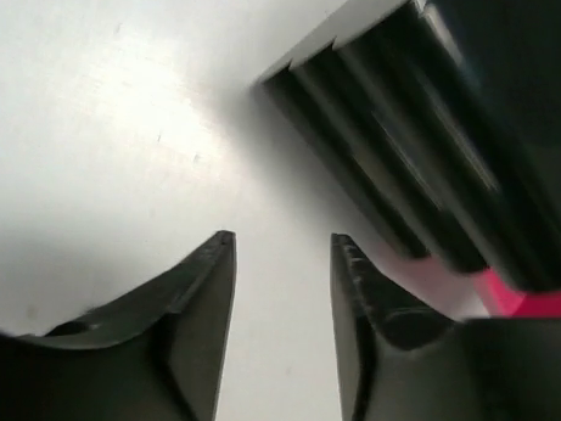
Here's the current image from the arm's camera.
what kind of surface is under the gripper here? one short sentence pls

It's a plain, pale white or light grey surface with faint reflections.

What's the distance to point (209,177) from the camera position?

36.3 cm.

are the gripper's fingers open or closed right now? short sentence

The fingers are open, with a clear gap between them.

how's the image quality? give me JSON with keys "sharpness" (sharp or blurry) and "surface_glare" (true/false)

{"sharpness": "blurry", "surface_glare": true}

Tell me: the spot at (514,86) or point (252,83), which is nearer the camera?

The spot at (514,86).

